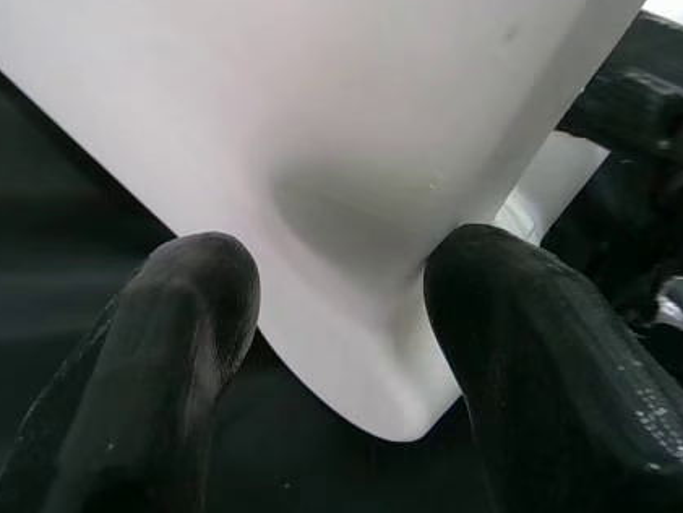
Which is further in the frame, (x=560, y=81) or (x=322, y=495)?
(x=322, y=495)

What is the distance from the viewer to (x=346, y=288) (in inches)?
5.01

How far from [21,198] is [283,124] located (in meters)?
0.102

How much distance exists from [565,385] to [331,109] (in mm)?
51

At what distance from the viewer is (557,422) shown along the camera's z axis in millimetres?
66

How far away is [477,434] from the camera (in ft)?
0.275

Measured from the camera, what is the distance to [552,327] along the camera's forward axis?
0.070 meters

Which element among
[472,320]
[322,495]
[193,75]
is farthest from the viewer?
[322,495]

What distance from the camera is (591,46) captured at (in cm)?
8.1

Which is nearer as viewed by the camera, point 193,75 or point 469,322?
point 469,322

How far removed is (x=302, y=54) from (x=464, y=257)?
1.46 inches

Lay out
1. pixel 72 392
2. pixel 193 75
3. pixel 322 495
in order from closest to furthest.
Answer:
pixel 72 392 < pixel 193 75 < pixel 322 495

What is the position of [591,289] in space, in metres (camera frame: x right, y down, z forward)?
(0.027, 0.004, 0.076)

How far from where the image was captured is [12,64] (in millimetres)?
178

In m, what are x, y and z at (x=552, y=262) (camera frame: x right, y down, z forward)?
(0.025, 0.001, 0.081)

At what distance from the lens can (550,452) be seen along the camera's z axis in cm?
6.7

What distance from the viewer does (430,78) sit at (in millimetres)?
87

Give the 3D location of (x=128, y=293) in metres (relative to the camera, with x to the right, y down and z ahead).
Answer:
(-0.024, 0.004, 0.073)

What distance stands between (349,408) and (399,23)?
97 mm

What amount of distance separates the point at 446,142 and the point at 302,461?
0.297 feet

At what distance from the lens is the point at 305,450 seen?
6.07 inches

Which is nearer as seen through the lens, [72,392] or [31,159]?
[72,392]

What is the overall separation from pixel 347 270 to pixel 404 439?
5.1cm
